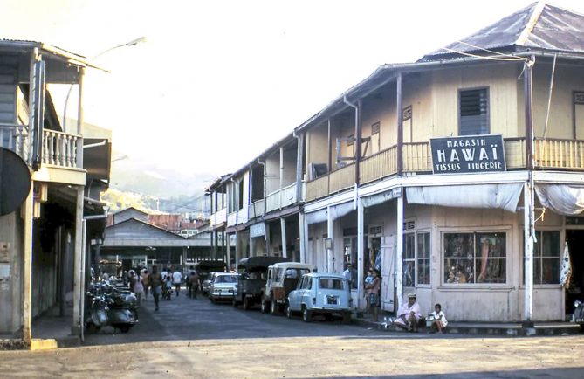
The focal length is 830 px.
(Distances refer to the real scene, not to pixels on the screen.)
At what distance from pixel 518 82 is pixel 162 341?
1278cm

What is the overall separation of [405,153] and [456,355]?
1021cm

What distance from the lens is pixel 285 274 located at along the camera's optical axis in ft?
100

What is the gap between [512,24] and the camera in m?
27.4

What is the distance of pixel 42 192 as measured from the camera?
734 inches

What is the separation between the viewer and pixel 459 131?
25.2m

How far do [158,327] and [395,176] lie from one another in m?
8.30

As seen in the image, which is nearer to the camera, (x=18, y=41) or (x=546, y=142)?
(x=18, y=41)

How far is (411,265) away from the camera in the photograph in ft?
88.3

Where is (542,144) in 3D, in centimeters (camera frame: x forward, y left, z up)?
(2295, -695, 125)

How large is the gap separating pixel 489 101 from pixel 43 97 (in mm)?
13407

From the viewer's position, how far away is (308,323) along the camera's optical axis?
25734 millimetres

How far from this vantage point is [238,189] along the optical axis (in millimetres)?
53625

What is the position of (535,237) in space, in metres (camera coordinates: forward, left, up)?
(23.56, -6.94, -1.38)

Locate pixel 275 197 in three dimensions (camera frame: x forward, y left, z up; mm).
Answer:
(41125, 825, -412)

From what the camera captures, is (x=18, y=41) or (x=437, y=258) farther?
(x=437, y=258)

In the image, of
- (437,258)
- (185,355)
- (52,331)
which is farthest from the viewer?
(437,258)

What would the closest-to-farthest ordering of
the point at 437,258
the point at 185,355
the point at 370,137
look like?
the point at 185,355, the point at 437,258, the point at 370,137

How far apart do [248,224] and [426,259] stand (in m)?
23.6

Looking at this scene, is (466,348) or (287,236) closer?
(466,348)

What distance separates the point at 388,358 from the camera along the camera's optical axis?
14820 millimetres

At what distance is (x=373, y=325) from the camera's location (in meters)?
24.3

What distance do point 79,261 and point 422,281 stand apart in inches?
443
